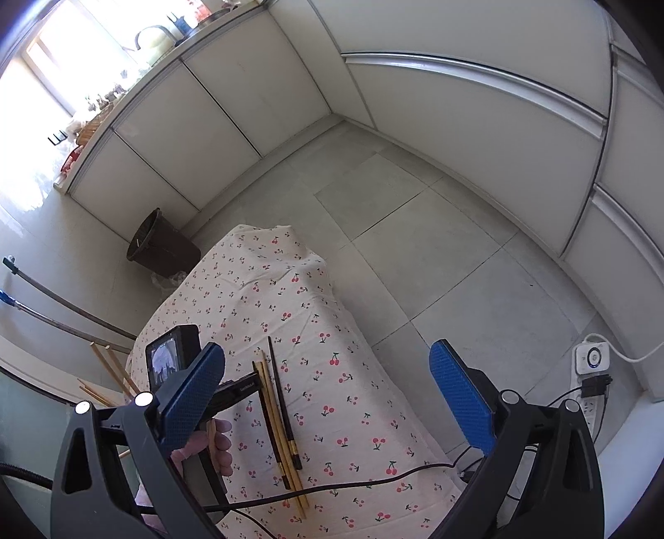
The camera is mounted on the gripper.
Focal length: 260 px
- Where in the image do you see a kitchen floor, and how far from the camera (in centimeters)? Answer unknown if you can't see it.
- (436, 257), 59.5 centimeters
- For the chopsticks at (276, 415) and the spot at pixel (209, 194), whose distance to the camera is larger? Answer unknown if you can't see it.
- Farther: the spot at pixel (209, 194)
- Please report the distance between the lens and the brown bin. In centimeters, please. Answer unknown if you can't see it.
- It's 89.2 centimeters away.
